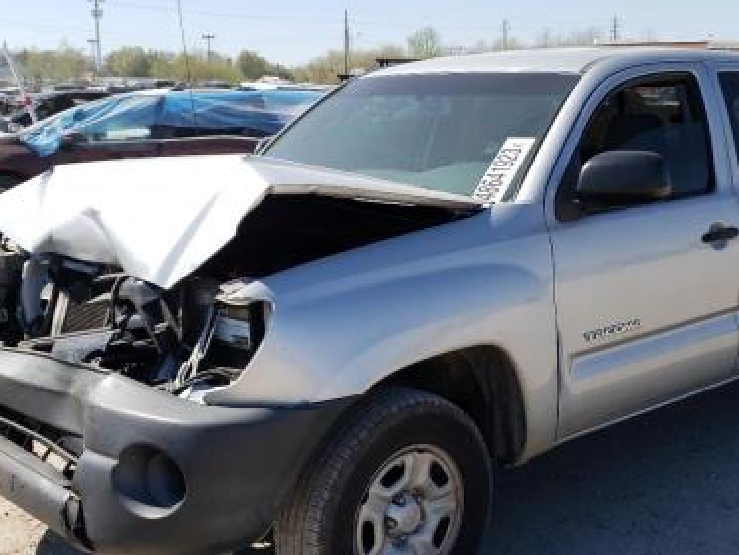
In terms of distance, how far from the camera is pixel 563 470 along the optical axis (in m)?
4.74

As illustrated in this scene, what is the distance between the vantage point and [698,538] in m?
4.02

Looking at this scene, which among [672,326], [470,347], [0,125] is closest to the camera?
[470,347]

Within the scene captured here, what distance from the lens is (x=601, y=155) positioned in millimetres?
3665

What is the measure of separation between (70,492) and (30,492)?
0.63 feet

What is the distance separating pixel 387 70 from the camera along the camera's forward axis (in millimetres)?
4991

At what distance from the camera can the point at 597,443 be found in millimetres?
5090

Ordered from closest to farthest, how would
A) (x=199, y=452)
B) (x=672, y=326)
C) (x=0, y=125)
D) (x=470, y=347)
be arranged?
(x=199, y=452), (x=470, y=347), (x=672, y=326), (x=0, y=125)

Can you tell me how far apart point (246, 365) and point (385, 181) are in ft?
3.96

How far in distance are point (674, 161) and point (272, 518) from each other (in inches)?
94.7

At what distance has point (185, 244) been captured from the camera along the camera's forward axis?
10.4 feet

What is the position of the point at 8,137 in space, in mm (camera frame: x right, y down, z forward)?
(-4077, -1576, 11877)

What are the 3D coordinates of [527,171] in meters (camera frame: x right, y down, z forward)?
(0.58, -0.39, 3.74)

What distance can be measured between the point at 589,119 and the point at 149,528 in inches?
87.1

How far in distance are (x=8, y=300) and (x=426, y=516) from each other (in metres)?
1.95

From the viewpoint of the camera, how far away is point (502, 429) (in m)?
3.66

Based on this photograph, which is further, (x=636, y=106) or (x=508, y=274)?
(x=636, y=106)

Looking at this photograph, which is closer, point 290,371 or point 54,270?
point 290,371

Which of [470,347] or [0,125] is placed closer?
[470,347]

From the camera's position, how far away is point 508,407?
3.63 m

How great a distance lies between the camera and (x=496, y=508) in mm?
4347

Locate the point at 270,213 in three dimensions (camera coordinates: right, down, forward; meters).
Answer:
(-0.35, -0.23, 3.64)

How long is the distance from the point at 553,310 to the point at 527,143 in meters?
0.67
